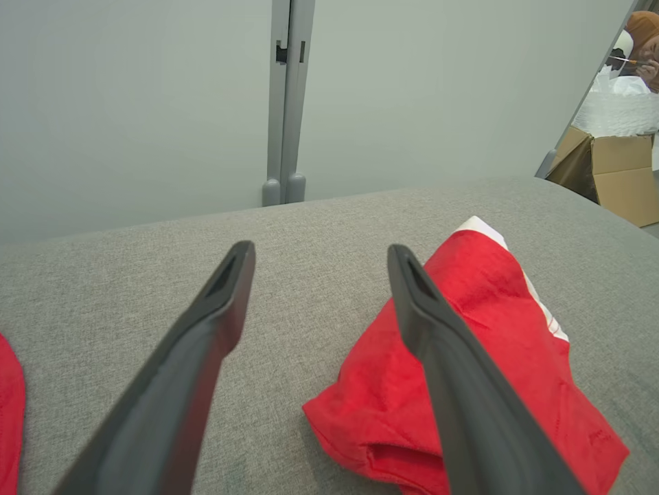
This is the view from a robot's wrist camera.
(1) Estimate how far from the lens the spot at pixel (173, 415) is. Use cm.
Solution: 6.1
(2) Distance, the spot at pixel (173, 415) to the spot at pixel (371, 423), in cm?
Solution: 11.1
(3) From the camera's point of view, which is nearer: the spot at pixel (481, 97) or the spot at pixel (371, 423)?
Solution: spot at pixel (371, 423)
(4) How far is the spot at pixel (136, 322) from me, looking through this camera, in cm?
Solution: 22.9
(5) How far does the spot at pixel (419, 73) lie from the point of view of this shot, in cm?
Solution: 65.8
